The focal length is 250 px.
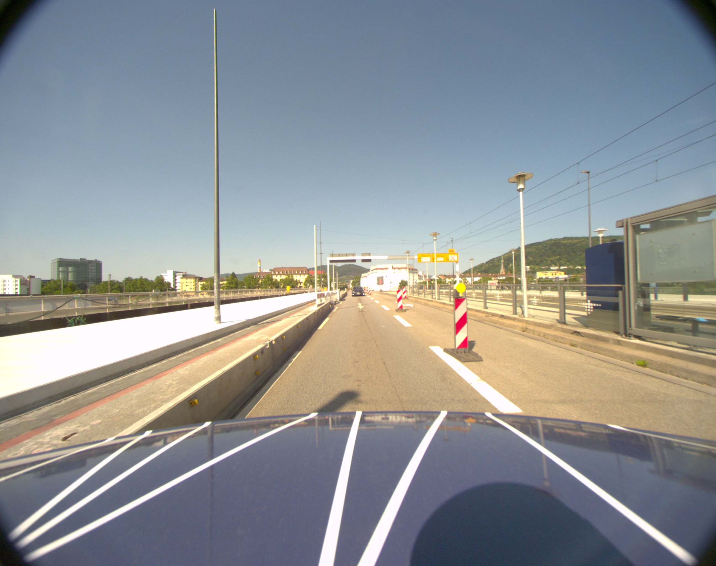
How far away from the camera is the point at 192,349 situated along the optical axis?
6999 millimetres

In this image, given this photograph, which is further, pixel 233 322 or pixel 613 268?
pixel 233 322

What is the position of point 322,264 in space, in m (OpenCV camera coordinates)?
(-6.00, -3.53, 40.88)

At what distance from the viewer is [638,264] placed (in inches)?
180

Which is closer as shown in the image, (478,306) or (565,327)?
(565,327)

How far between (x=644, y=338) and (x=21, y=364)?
482 inches

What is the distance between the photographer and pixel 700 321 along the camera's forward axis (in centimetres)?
819

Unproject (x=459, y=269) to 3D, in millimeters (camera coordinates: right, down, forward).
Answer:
(22180, -3742, 55764)

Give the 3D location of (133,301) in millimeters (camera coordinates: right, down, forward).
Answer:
(-10720, 740, 11909)

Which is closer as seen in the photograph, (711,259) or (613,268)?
(711,259)

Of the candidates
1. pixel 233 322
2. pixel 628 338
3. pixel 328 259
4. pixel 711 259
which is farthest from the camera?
pixel 328 259

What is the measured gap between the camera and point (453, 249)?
5555cm

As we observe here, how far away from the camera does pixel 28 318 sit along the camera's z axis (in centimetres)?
812

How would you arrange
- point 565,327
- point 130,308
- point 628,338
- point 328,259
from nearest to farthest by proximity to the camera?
point 628,338
point 565,327
point 130,308
point 328,259

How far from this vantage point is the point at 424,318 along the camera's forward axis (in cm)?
1136

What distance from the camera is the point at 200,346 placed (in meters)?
7.37

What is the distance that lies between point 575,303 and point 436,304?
310 inches

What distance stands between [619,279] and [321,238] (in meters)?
38.3

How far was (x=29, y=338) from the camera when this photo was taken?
7.50m

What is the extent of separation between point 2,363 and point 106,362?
208cm

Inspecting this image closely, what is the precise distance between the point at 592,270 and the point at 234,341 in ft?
32.7

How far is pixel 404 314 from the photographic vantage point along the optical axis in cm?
1290

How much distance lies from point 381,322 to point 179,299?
12.4 metres
